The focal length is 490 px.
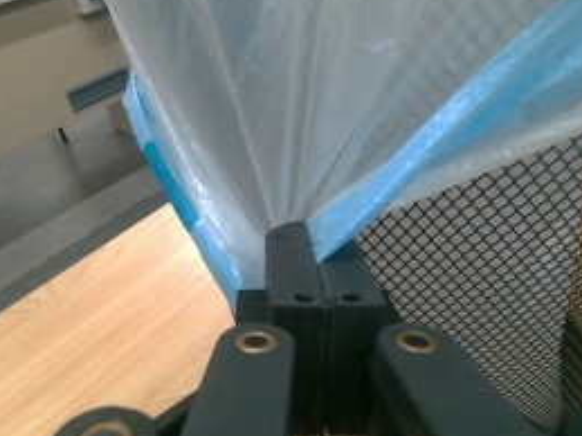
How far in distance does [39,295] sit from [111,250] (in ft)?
0.231

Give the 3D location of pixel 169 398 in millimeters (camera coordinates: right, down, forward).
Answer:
(-76, 113, 296)

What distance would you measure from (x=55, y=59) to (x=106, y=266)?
3.785 feet

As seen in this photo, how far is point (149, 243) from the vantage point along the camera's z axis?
1.406ft

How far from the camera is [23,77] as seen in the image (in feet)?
4.205

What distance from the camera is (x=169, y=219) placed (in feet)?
1.492

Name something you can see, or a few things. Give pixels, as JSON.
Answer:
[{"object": "mesh", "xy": [506, 261]}]

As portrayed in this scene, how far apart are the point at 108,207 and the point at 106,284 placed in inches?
51.21

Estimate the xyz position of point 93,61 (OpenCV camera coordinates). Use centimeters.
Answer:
(-58.6, -46.2, 141.7)

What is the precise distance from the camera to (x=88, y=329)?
0.351m

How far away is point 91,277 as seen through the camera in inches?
15.69

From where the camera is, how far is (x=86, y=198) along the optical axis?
1.665 m

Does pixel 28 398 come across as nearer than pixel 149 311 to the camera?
Yes

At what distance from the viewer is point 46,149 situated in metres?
2.033

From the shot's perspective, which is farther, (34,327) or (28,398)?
(34,327)

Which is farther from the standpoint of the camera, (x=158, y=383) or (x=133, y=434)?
(x=158, y=383)

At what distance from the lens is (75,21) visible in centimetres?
133.6

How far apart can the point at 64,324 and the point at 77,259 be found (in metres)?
1.132
